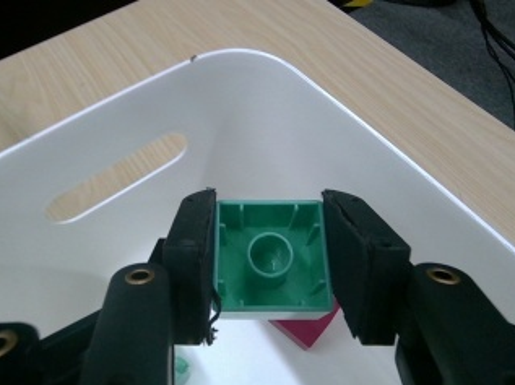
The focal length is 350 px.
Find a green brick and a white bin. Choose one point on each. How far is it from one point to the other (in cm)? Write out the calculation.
Green brick: pixel (268, 257), depth ≈ 10.2 cm
White bin: pixel (41, 268), depth ≈ 19.6 cm
Offset in the image plane ≈ 12.1 cm
Depth offset = 19.6 - 10.2 = 9.4 cm
Total distance = sqrt(offset in the image plane^2 + depth offset^2) = sqrt(12.1^2 + 9.4^2) = 15.3 cm
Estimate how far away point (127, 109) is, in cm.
16.2
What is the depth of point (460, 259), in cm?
13.8
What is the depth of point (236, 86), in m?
0.183
